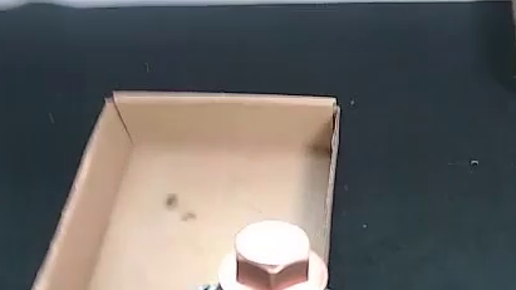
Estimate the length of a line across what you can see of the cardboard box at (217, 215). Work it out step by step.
Physical span ≈ 16.6 cm
Edges: (63, 211), (329, 219)
Span in pixels = sqrt((329 - 63)^2 + (219 - 211)^2) = 266 px
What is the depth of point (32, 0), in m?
0.532
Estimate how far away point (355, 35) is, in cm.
46.8
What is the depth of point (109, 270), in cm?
37.1
